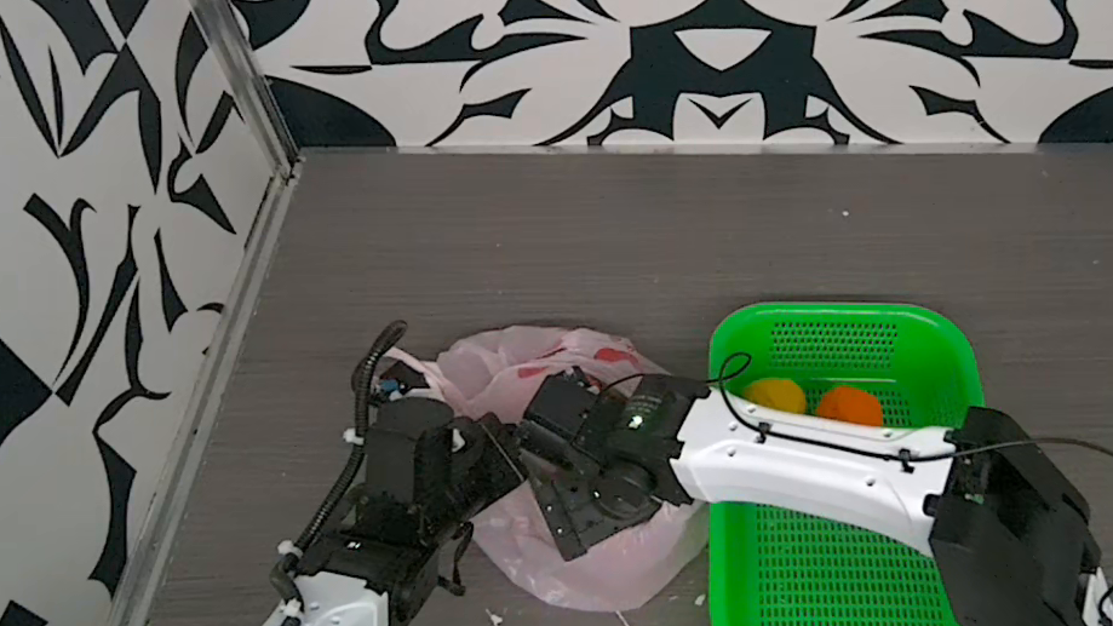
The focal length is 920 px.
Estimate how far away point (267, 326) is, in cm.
110.0
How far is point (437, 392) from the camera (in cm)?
81.4
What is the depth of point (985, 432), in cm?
53.2
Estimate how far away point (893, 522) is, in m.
0.532
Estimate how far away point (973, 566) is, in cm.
49.0
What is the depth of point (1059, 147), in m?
1.283
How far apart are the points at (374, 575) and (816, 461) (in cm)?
30.5
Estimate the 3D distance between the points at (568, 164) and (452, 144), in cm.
16.4
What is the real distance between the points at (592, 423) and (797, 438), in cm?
17.2
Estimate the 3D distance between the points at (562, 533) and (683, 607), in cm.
16.0
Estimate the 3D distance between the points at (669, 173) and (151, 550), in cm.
75.0
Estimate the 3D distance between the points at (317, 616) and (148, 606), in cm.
44.4
